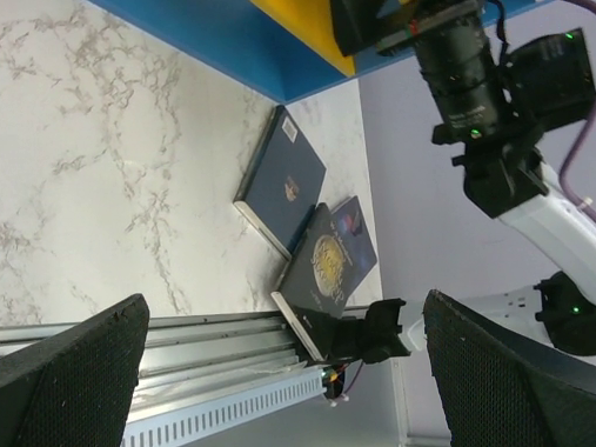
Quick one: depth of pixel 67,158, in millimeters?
around 446 mm

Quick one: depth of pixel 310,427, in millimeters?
around 691 mm

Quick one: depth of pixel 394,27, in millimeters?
around 365 mm

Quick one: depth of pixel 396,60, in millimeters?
around 688 mm

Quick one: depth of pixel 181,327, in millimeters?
around 526 mm

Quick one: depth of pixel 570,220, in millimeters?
around 454 mm

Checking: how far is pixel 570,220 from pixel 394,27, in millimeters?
around 259 mm

